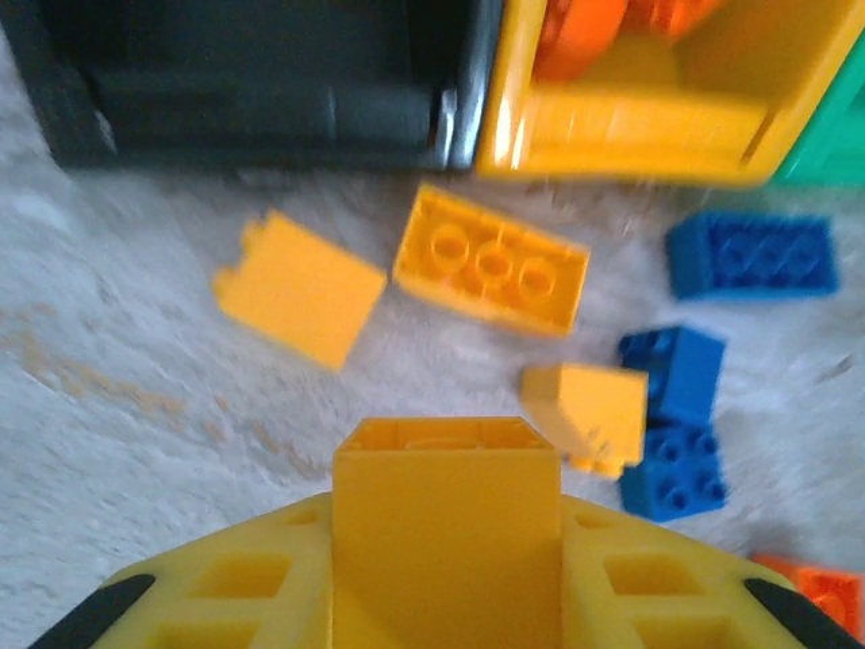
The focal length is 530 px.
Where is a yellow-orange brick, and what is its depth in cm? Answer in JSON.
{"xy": [446, 467], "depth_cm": 6.8}
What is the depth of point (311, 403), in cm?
17.8
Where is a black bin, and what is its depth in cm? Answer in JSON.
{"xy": [257, 95], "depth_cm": 14.6}
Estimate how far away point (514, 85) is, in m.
0.154
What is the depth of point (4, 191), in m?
0.164
